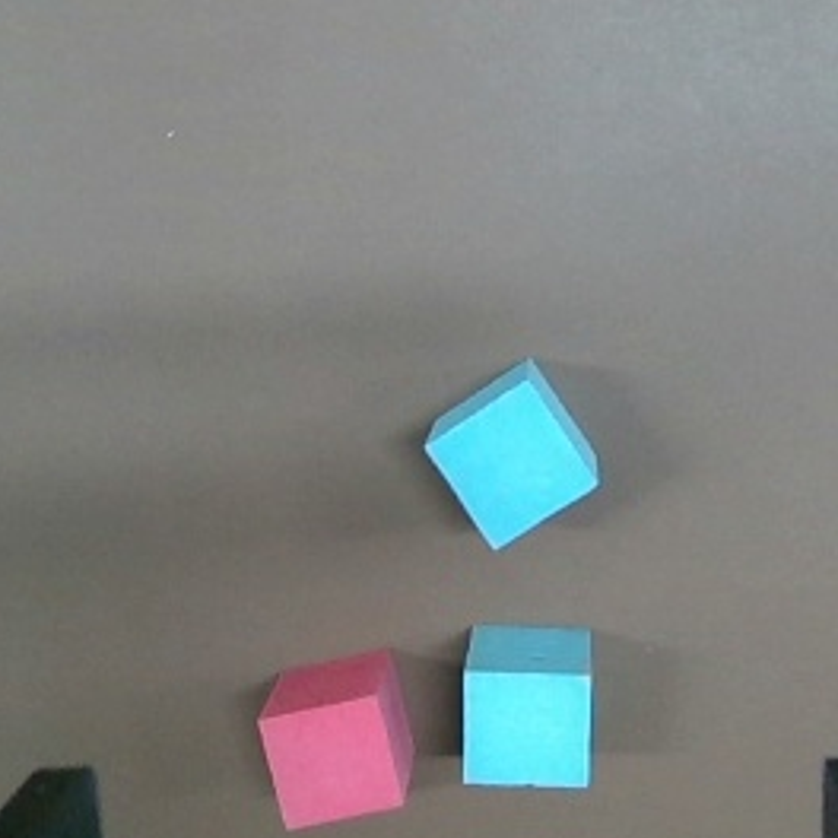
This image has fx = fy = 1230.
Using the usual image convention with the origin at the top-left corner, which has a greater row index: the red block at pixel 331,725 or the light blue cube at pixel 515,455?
the red block
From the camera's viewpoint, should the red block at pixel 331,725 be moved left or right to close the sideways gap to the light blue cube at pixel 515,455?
right
